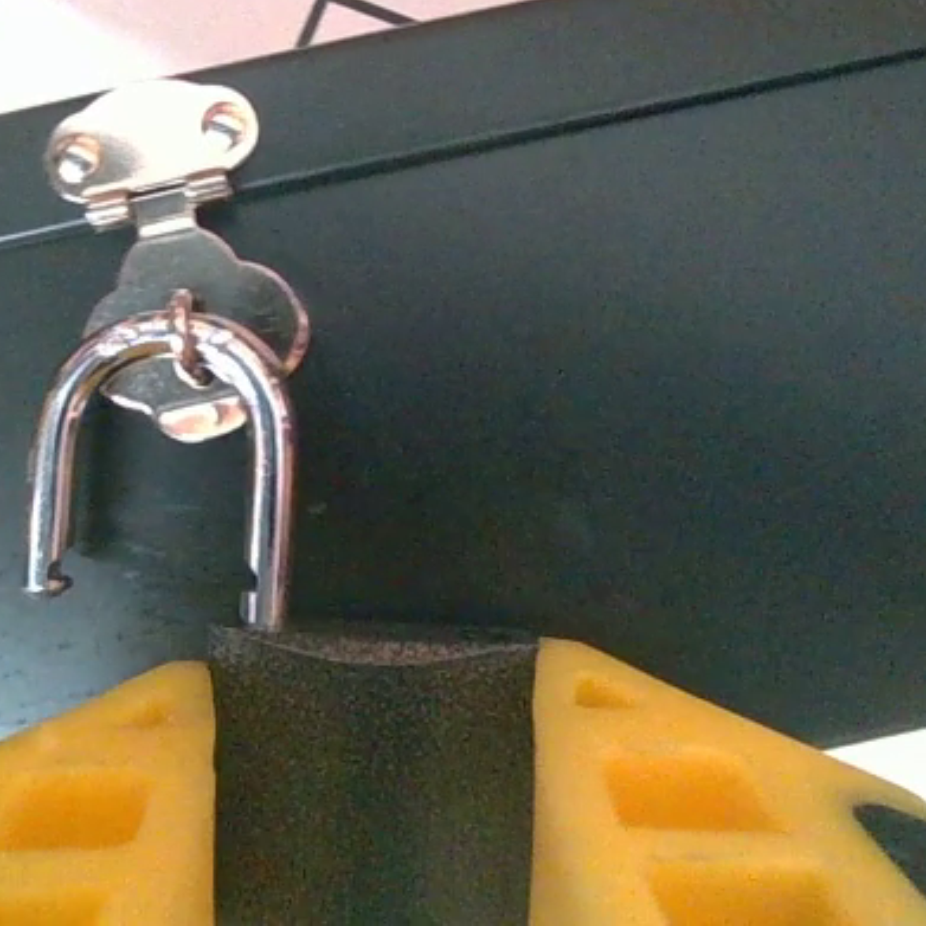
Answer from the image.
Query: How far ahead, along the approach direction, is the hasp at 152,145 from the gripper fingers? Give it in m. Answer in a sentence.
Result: Along the gripper's pointing direction, the hasp at 152,145 lies ahead of the fingertips by 0.031m.
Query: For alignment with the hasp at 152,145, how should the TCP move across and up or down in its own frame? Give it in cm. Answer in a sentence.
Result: The alignment correction needed for the hasp at 152,145 in gripper coordinates is 2.3cm left and 4.9cm up.
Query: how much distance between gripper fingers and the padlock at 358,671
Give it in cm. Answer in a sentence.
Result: Right now, the padlock at 358,671 is 1.5cm from the gripper tips.
